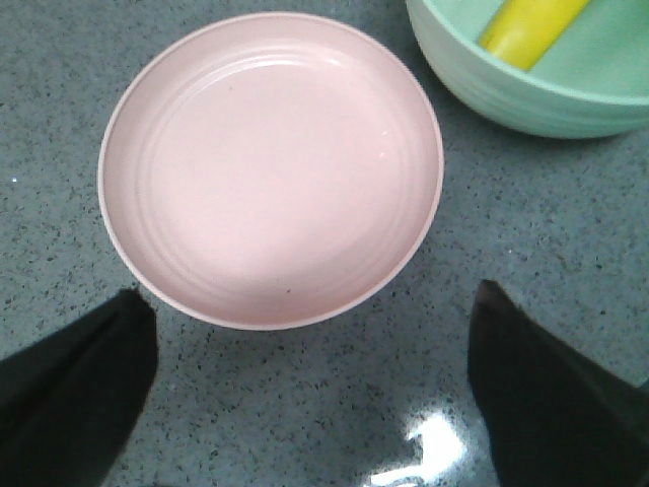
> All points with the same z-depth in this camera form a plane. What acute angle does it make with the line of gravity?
72°.
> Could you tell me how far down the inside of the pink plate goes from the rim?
2.3 cm.
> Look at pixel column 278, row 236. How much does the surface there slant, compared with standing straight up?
89°.
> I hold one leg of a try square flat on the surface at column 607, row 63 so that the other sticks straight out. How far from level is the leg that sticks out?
65°.
